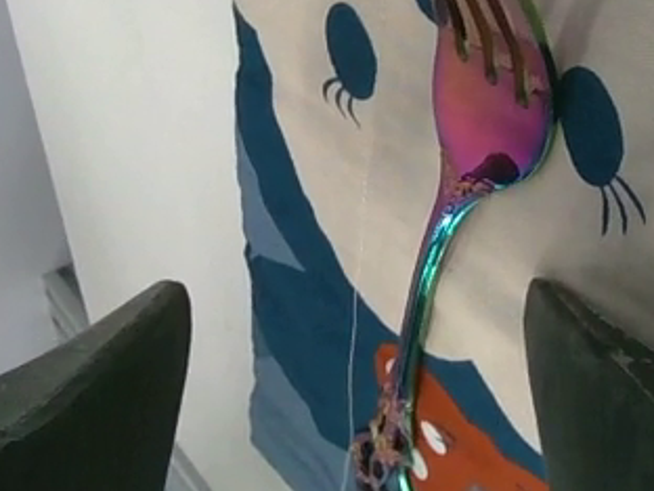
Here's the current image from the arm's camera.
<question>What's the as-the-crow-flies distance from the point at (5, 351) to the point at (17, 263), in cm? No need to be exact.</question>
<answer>Roughly 8cm in a straight line.</answer>
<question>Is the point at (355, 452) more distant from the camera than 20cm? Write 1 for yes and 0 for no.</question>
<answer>1</answer>
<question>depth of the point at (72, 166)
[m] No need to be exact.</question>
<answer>Estimated at 0.39m.</answer>
